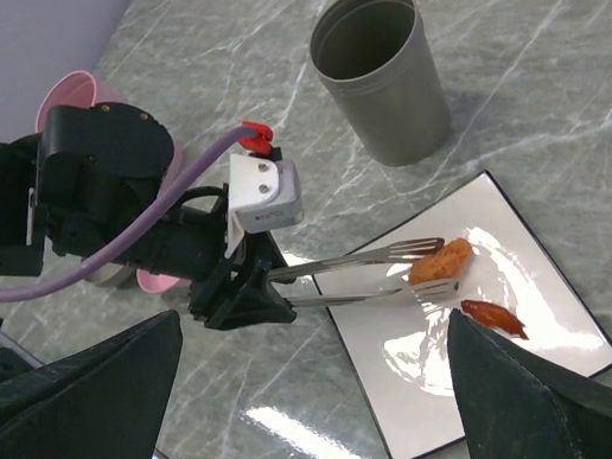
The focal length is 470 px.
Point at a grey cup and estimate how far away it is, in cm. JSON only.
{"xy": [370, 50], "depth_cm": 48.6}
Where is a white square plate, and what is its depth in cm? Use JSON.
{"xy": [394, 338], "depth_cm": 46.2}
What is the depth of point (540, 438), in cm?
8.3
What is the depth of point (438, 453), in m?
0.429
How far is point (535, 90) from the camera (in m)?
0.496
